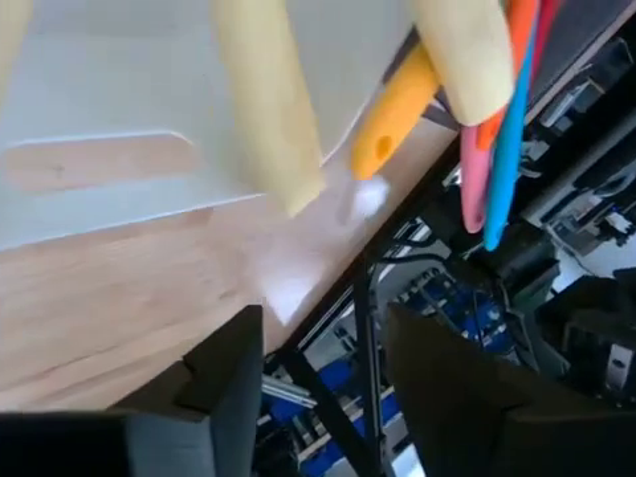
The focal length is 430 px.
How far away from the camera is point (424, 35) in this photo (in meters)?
0.117

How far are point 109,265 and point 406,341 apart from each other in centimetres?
21.6

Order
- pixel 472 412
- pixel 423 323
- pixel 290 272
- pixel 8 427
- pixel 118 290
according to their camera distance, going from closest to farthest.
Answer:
pixel 8 427 → pixel 472 412 → pixel 423 323 → pixel 118 290 → pixel 290 272

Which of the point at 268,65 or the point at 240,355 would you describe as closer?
the point at 240,355

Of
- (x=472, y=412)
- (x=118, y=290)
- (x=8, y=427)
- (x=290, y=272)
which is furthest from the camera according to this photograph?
(x=290, y=272)

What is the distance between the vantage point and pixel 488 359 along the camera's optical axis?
75mm

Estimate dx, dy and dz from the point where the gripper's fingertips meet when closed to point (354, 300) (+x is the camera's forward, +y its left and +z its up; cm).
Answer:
(47.9, -4.8, -6.4)

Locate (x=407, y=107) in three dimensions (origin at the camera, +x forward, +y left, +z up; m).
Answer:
(0.119, -0.024, 0.035)

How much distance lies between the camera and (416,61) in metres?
0.121

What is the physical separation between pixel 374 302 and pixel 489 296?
6.21 inches

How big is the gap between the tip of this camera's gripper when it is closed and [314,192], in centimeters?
4.2

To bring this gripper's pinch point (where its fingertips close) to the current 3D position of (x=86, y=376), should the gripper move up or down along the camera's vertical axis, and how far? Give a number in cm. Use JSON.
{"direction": "down", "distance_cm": 9.8}

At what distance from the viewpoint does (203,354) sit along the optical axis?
2.95 inches

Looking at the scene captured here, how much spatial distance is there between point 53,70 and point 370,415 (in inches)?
22.92

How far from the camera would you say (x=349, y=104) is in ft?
0.434

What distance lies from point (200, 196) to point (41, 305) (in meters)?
0.114

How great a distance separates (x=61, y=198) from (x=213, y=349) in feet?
0.511

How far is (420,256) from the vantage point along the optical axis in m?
0.530

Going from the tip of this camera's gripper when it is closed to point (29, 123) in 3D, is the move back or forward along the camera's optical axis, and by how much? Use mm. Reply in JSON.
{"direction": "forward", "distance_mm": 45}

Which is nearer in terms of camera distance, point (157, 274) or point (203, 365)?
point (203, 365)

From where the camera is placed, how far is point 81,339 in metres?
0.297

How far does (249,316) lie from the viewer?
0.096 meters

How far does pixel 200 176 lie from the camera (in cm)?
24.3

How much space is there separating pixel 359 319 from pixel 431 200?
19.5 centimetres

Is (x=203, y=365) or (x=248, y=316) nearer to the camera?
(x=203, y=365)

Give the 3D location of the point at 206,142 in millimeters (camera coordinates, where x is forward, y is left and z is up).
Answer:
(224, 59, 51)

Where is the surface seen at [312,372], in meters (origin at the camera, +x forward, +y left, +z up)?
(0.683, 0.010, -0.214)
